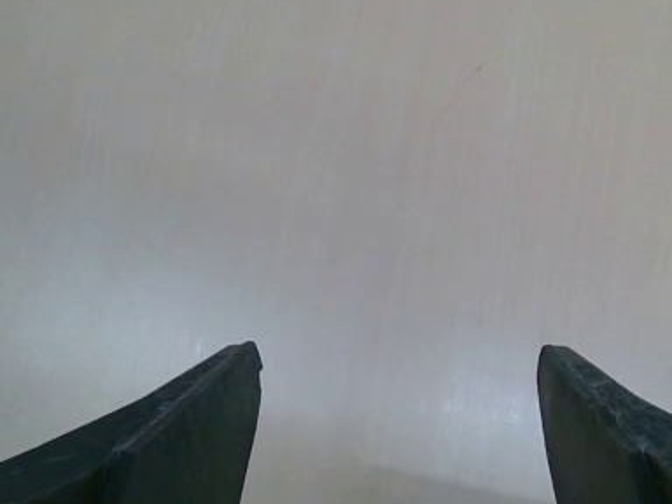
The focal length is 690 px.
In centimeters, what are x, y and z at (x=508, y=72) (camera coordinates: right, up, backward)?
(9.4, 9.7, -36.7)

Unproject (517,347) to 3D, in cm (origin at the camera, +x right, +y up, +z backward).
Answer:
(9.1, -4.8, -33.5)

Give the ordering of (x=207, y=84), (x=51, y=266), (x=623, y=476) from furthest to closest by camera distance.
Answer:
(x=207, y=84) → (x=51, y=266) → (x=623, y=476)

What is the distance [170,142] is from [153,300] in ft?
0.240

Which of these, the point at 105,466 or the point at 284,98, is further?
the point at 284,98

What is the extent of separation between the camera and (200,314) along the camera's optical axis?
1.026 ft

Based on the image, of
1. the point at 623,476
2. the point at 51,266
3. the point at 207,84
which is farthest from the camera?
the point at 207,84

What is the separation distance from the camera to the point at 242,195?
0.328 m

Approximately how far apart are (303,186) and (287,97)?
0.149 feet

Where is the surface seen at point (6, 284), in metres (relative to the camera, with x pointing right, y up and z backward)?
(-0.136, -0.014, -0.302)

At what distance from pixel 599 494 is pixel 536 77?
312 millimetres

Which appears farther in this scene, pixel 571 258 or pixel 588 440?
pixel 571 258

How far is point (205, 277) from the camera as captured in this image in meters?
0.317

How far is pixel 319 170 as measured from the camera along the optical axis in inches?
13.27

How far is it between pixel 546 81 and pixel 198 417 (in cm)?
31.6

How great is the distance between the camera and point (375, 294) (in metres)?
0.328

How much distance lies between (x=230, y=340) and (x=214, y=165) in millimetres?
81

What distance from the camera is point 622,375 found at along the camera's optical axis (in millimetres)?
341

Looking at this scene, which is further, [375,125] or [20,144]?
[375,125]

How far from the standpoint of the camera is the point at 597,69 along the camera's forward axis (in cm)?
37.9

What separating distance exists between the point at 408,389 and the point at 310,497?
0.216 ft

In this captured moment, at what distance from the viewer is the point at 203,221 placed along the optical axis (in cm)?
32.2

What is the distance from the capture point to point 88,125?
32.3cm
